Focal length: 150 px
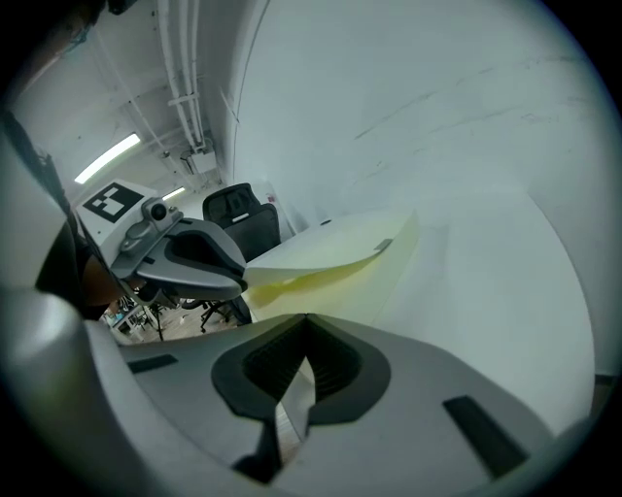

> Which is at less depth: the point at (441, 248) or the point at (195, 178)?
the point at (441, 248)
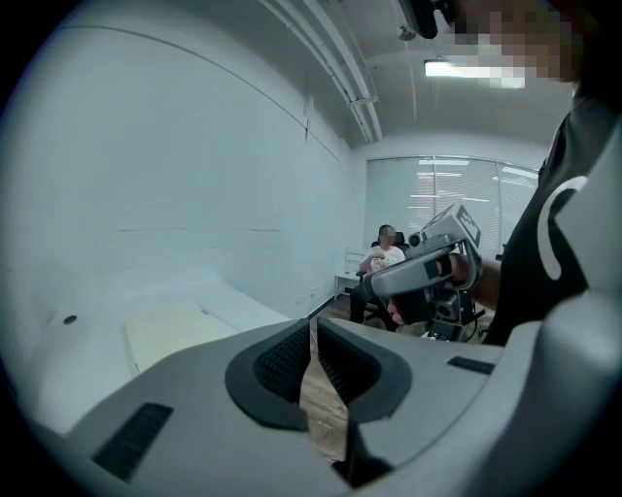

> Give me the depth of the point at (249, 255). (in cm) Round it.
about 94 centimeters
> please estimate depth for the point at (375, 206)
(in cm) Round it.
about 218 centimeters
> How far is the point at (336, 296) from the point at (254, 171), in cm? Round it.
about 203 centimeters
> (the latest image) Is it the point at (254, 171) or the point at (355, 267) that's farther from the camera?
the point at (355, 267)
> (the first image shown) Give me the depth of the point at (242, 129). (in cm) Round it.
about 132 centimeters
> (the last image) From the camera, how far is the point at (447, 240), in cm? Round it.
about 14 centimeters
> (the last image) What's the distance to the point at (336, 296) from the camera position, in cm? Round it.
about 225 centimeters
